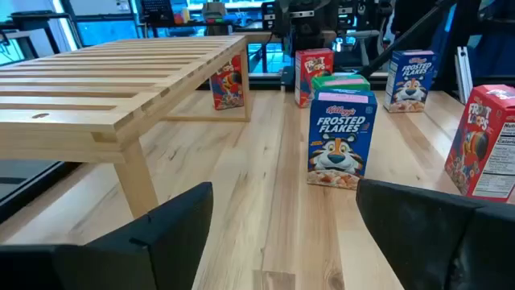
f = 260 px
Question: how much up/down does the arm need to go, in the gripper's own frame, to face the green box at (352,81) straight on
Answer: 2cm up

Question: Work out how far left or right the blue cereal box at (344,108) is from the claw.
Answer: 9cm right

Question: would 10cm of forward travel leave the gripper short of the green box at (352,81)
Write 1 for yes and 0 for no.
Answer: 1

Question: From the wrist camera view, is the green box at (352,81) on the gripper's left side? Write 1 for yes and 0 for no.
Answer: 0

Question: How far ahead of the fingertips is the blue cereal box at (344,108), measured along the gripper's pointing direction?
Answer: about 21cm

